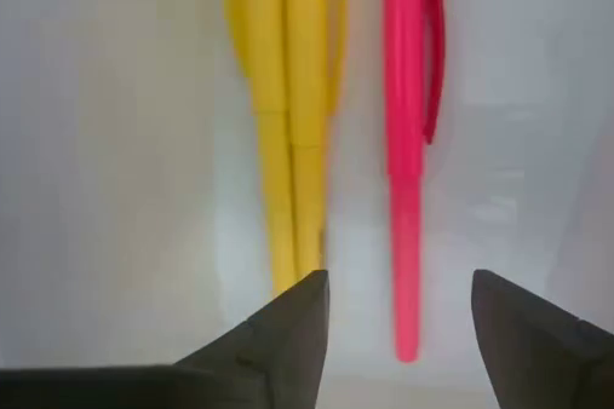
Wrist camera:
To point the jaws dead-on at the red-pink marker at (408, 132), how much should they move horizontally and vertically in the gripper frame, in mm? right by 3 mm, up by 39 mm
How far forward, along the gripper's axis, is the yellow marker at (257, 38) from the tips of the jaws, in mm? 28 mm
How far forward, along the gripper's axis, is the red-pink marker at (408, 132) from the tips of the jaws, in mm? 28 mm
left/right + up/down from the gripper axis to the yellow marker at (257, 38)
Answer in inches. left by 1.6 in, up by 2.6 in
